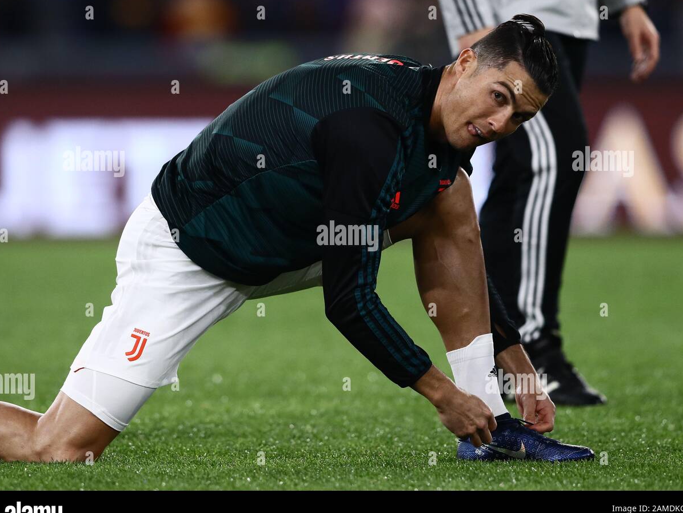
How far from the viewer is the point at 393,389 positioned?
26.0ft

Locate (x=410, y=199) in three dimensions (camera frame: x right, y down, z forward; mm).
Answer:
(173, -143, 5301)

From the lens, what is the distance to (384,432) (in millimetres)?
6307

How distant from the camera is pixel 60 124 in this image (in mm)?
21496

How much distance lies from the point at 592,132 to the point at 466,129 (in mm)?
17347

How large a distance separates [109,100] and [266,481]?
17.3 metres

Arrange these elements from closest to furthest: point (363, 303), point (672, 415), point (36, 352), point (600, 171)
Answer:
point (363, 303), point (672, 415), point (36, 352), point (600, 171)

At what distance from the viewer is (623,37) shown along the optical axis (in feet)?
83.3

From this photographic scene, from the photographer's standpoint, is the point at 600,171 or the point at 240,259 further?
the point at 600,171

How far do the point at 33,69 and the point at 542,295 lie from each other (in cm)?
1581

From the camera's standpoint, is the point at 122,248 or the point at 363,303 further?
the point at 122,248

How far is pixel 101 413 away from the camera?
5.33 meters

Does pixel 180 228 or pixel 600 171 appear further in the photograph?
pixel 600 171

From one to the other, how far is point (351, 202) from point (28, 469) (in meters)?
1.10

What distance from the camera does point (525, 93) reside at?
4.81m

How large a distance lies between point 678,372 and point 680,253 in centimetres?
1005

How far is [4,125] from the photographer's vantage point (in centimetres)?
2150

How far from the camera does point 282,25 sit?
90.9 ft

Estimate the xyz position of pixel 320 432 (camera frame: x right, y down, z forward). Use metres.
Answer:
(-0.06, 0.53, 6.32)

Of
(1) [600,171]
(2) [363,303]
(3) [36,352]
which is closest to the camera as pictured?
(2) [363,303]

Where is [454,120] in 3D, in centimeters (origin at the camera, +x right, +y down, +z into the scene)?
(26, -32, 495)

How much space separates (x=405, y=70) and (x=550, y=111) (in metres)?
2.22

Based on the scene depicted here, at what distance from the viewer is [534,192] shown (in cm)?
737
